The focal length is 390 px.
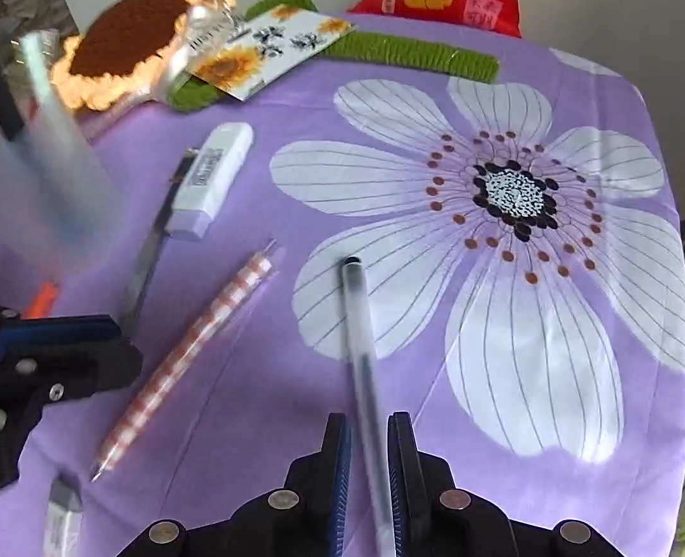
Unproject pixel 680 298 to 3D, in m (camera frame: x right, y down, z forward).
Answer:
(0.172, 0.005, 0.146)

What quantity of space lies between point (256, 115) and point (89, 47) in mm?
197

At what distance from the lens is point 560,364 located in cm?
14.0

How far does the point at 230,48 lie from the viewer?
255mm

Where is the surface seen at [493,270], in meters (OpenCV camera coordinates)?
(0.067, -0.004, 0.166)

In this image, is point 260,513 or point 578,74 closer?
point 260,513

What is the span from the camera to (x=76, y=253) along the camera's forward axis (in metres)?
0.184

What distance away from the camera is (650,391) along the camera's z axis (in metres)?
0.126

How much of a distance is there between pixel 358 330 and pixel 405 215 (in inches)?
2.52

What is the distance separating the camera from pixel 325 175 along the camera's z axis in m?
0.207

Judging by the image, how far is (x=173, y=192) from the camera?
0.211 meters

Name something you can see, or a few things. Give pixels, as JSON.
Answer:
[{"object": "clear-barrelled black-capped pen", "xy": [367, 397]}]

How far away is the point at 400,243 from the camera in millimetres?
178

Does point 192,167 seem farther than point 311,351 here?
Yes

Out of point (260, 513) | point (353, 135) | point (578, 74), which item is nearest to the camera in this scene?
point (260, 513)

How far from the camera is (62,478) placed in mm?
134

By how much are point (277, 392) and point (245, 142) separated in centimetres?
14.1

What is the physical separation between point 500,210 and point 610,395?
0.339ft
